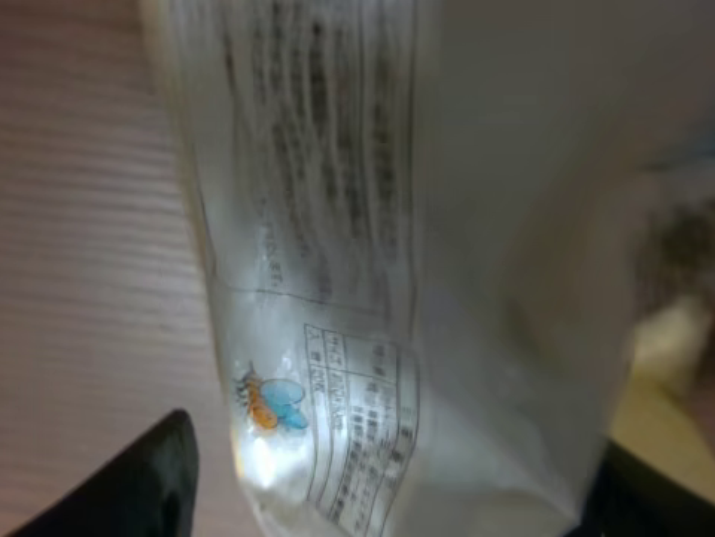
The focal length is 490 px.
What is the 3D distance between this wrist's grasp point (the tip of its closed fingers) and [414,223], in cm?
4.7

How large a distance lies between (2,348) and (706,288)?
0.17 metres

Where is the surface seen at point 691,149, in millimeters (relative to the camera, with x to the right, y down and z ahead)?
(67, -24, 97)

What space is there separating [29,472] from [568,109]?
171 mm

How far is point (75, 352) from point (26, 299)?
0.057 feet

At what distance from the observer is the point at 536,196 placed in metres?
0.10

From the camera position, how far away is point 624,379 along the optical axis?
4.96 inches

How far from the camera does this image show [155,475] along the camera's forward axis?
0.07 metres

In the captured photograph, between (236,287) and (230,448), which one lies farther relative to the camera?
(230,448)

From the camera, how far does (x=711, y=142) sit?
0.10 metres

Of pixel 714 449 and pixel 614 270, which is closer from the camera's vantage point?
pixel 614 270

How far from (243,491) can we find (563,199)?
120 mm

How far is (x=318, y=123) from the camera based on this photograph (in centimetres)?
9.1

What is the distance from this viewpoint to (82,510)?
2.26 inches

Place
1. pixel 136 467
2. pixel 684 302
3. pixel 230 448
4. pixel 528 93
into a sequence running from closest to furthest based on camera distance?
pixel 136 467
pixel 528 93
pixel 684 302
pixel 230 448

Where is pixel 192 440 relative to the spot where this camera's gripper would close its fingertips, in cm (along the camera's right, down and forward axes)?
(-3.0, -0.1, -0.1)

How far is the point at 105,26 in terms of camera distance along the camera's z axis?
0.271ft

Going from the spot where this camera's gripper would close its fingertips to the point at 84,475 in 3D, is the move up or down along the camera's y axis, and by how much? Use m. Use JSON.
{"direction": "down", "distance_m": 0.026}

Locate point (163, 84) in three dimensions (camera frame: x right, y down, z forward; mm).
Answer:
(-36, -34, 88)

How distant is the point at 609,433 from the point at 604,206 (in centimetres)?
6.7

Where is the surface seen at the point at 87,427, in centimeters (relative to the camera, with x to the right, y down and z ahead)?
(-7.4, 4.4, 13.0)

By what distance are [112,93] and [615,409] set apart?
14.1 cm

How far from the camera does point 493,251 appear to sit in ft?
0.36

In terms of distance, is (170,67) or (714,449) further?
(714,449)

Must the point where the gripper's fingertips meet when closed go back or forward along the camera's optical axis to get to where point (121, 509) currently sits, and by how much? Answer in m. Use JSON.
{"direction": "back", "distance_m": 0.031}

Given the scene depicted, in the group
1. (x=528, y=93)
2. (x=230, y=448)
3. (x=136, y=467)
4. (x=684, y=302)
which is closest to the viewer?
(x=136, y=467)

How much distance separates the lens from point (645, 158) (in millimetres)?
99
